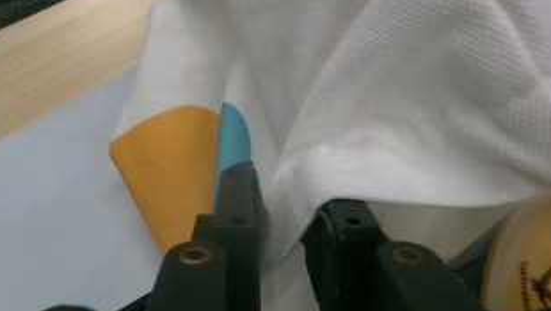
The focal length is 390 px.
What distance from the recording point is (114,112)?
0.718ft

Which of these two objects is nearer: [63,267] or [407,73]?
[407,73]

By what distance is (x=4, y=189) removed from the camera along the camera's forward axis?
18.9cm

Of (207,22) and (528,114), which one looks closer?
(528,114)

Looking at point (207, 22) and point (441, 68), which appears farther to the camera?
point (207, 22)

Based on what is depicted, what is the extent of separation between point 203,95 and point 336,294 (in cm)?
11.7

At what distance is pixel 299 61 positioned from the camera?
0.120 m

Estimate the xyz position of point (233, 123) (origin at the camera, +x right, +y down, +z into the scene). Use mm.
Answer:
(-16, -12, 144)

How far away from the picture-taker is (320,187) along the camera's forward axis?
0.305ft

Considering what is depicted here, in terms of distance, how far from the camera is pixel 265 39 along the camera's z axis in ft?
0.431

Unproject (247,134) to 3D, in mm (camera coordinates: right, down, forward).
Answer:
(-11, -8, 145)

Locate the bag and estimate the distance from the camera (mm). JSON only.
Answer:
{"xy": [420, 82], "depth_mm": 96}

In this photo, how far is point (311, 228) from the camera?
0.093 m

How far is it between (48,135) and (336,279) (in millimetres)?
192

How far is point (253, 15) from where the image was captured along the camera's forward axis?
0.133 m

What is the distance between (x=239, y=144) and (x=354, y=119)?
1.88 inches

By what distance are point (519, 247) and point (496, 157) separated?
0.070ft

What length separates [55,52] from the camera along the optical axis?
0.837 ft
